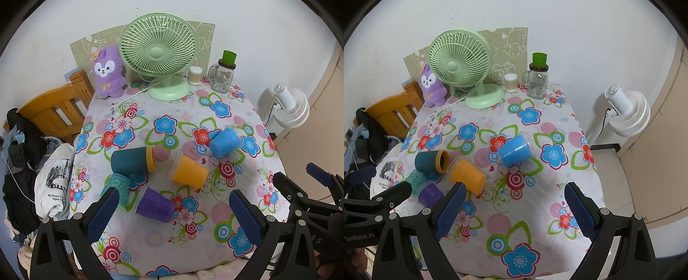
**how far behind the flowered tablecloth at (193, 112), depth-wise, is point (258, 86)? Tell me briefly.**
187 mm.

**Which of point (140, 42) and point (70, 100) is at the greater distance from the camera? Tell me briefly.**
Point (70, 100).

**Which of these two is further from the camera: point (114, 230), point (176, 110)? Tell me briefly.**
It's point (176, 110).

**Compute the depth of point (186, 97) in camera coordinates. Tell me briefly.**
Somewhere near 487 mm.

